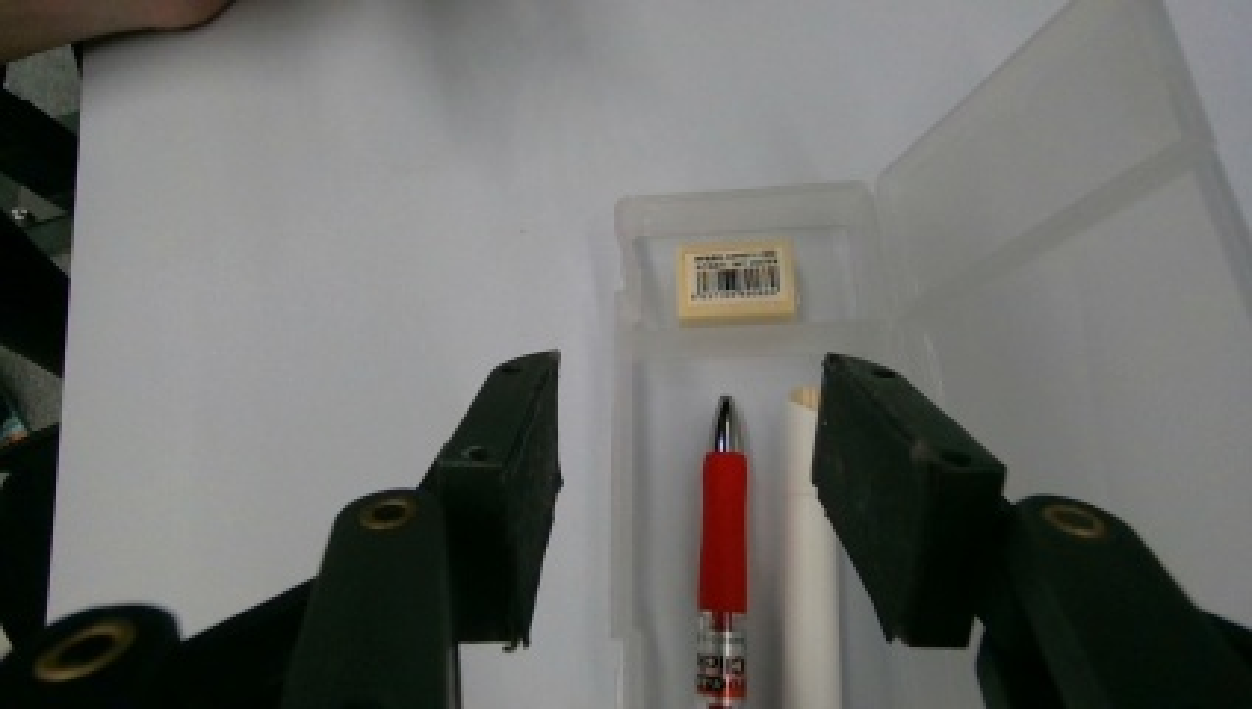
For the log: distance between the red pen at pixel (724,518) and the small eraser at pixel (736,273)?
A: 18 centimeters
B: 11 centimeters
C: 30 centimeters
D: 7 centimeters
D: 7 centimeters
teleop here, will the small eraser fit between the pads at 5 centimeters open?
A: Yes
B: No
A: Yes
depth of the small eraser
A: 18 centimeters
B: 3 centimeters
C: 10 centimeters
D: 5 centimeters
A: 18 centimeters
